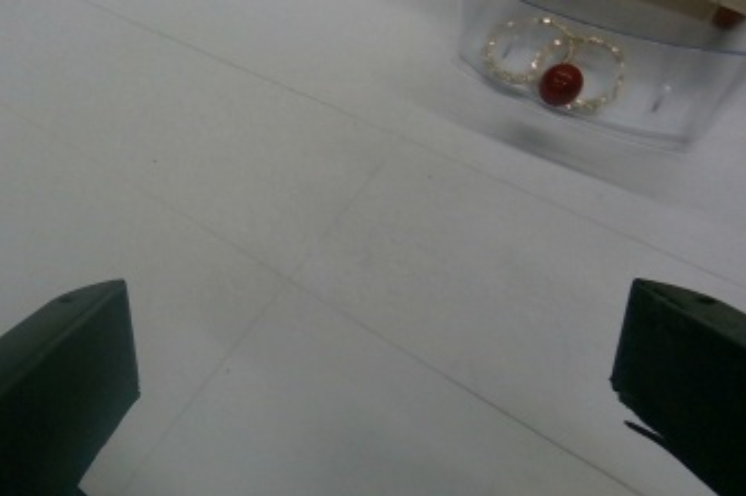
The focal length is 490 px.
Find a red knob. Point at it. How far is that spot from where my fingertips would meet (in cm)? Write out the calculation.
Where the fingertips would meet: at (367, 294), depth ≈ 11.2 cm
Red knob: at (560, 83), depth ≈ 20.0 cm
Ahead = object depth - fingertip depth = 20.0 - 11.2 = 8.8 cm
Right of the fingertips ≈ 8.7 cm
Down from the fingertips ≈ -8.3 cm
Total distance = √(ahead² + right² + down²) = √(8.8² + 8.7² + (-8.3)²) = 14.9 cm
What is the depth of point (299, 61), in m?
0.27
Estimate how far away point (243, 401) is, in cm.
18.5
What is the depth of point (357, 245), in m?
0.21
